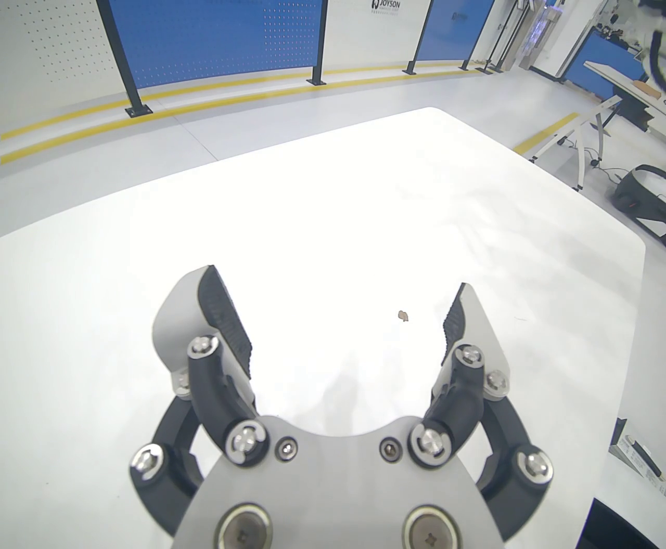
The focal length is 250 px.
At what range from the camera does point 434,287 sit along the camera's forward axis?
0.993ft

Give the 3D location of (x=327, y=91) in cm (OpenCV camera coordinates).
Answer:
(-10.3, -158.1, 208.6)

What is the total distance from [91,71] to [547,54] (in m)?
6.335

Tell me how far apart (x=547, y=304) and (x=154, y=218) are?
509 mm

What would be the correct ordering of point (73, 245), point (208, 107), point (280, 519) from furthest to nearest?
point (208, 107) → point (73, 245) → point (280, 519)

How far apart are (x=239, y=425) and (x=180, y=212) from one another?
31.6 cm

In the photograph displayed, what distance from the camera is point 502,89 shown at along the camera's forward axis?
3103 millimetres

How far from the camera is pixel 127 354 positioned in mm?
204

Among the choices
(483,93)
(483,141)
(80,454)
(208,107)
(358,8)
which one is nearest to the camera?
(80,454)

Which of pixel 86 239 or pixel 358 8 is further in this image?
pixel 358 8

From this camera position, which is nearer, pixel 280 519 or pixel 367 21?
pixel 280 519

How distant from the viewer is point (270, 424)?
0.064 meters

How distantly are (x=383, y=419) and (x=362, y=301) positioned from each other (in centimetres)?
11.5

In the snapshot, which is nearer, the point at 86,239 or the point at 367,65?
the point at 86,239

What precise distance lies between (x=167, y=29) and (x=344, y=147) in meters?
1.697

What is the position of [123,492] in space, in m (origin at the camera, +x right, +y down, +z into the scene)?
(-0.148, 0.149, 0.154)

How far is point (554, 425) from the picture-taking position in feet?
0.750

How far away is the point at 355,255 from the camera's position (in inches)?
12.19

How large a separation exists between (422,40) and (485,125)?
1.206 metres

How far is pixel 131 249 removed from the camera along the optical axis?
260 millimetres

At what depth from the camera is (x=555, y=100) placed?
3438mm

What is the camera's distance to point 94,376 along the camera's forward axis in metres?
0.190

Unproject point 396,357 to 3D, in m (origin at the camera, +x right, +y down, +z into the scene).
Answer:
(0.056, 0.081, 0.243)
